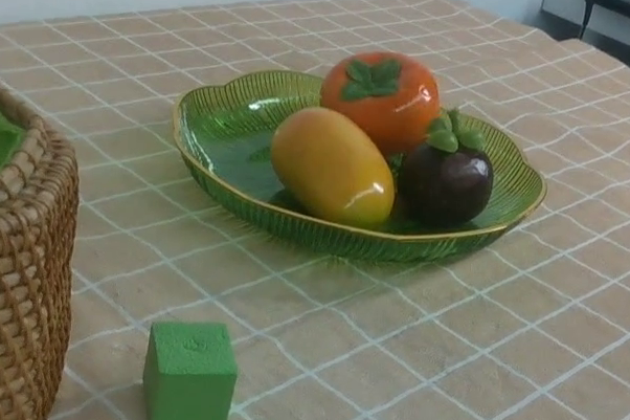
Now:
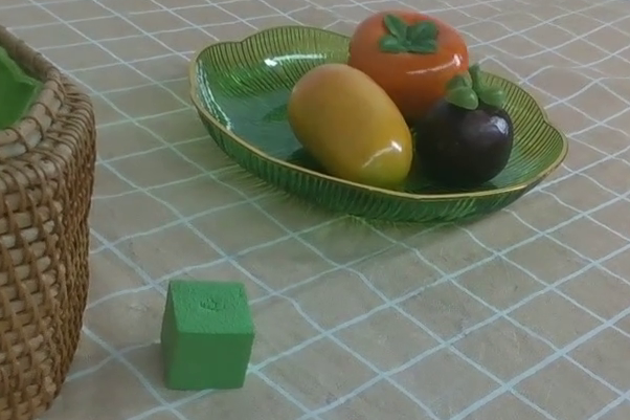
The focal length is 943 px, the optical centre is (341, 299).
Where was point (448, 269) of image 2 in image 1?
[430, 308]
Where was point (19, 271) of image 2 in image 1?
[1, 315]
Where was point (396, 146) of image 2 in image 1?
[377, 187]
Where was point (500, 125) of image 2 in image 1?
[480, 167]
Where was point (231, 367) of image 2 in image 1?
[214, 407]
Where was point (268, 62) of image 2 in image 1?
[251, 105]
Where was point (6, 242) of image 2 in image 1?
out of view
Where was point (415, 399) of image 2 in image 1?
out of view
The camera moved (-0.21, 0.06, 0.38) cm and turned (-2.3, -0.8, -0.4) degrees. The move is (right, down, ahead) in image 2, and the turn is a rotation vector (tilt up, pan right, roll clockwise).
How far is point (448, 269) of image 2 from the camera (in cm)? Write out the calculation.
Same point in image 1: (430, 308)
Lens distortion: small
Corrected for the turn = (430, 308) rotated by (2.3, 0.8, 0.4) degrees = (443, 271)
Parallax in x = 443 - 448 = -5 px, too small to triangulate
Estimated depth: about 53.8 cm
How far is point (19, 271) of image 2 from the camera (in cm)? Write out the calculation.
Same point in image 1: (1, 315)
Lens distortion: small
Corrected for the turn = (1, 315) rotated by (2.3, 0.8, 0.4) degrees = (16, 275)
Parallax in y = 275 - 271 = 4 px, too small to triangulate
Estimated depth: about 33.7 cm
